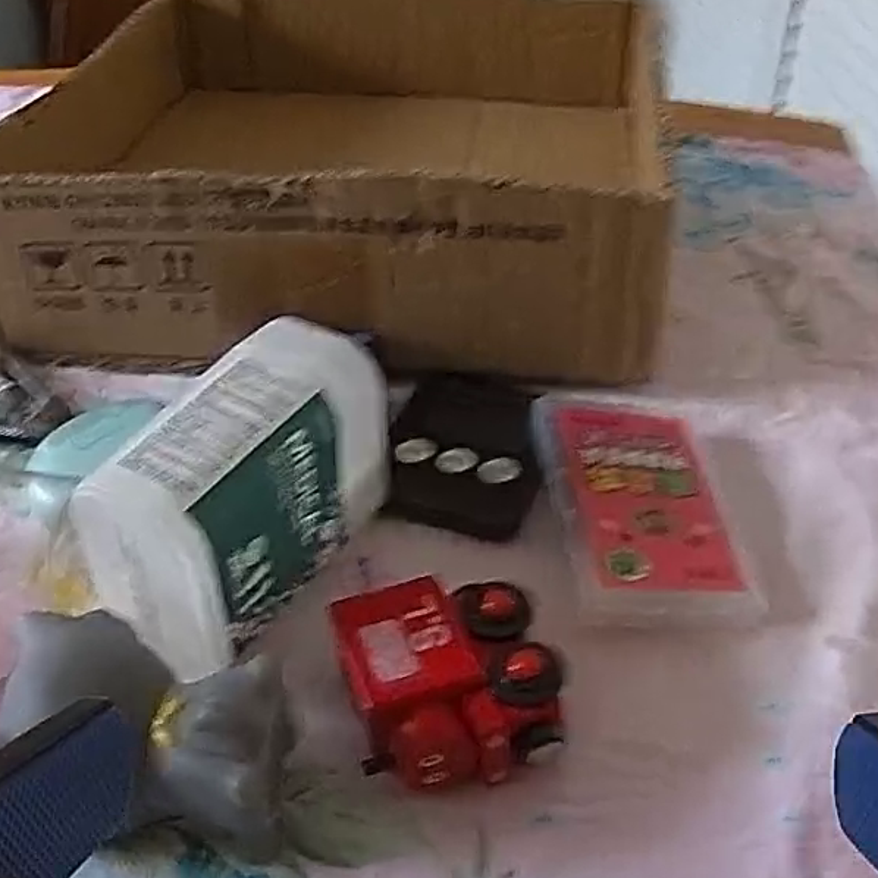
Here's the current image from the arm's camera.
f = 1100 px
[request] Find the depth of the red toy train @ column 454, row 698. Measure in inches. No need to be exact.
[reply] ~10 inches
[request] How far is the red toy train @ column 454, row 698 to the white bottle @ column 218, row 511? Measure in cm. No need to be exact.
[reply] ~7 centimeters
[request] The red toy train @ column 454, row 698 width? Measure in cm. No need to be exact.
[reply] ~5 centimeters
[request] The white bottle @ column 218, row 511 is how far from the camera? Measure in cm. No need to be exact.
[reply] ~26 centimeters
